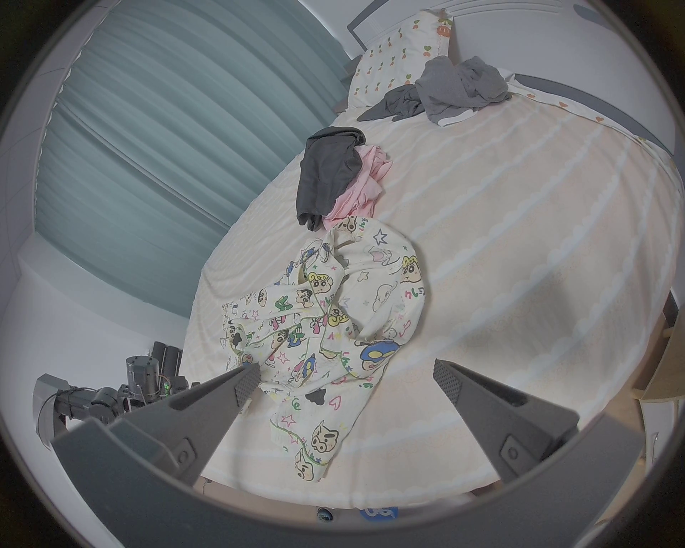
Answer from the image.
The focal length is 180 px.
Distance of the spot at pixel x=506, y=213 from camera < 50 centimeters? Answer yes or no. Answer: Yes
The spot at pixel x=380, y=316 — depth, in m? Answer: 0.236 meters
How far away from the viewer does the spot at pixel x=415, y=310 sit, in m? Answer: 0.211 meters
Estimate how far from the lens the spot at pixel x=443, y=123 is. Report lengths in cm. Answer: 34.7 centimeters
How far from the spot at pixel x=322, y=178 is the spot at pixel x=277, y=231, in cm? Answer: 30.3 centimeters
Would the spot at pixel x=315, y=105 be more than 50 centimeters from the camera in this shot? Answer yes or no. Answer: Yes
